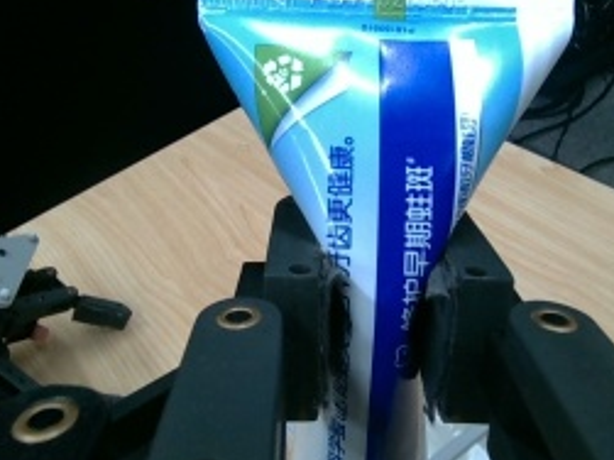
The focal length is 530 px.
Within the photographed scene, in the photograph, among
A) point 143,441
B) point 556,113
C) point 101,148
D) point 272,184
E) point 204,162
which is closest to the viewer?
point 143,441

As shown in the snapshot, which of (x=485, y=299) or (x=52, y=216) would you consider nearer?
(x=485, y=299)

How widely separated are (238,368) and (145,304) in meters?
0.397

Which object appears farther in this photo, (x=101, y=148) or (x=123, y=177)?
(x=101, y=148)

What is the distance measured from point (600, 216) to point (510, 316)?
411mm

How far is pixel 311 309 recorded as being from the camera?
0.260 ft

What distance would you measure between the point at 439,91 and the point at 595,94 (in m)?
1.834

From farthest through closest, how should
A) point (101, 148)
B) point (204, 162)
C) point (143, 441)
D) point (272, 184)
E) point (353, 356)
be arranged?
point (101, 148)
point (204, 162)
point (272, 184)
point (353, 356)
point (143, 441)

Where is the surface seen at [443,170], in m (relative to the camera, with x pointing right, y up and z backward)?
(0.021, 0.009, -0.082)

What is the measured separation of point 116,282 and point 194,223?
0.086m

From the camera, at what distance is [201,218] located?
1.645 feet

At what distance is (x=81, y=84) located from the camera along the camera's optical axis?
86.2 centimetres

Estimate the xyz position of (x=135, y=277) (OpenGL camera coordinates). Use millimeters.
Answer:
(-147, -41, -461)

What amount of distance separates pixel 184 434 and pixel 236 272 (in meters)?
0.395

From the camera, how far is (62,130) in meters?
0.872

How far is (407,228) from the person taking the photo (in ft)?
0.277

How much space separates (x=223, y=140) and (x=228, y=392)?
0.549 metres

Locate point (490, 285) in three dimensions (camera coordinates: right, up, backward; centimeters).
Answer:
(2.6, -0.8, -7.5)

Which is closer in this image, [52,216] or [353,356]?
[353,356]

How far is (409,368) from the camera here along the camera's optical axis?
9.2 centimetres

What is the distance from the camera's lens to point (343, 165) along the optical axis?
8.2 cm

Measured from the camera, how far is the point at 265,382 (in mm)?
61

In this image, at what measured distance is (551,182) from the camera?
0.462 meters
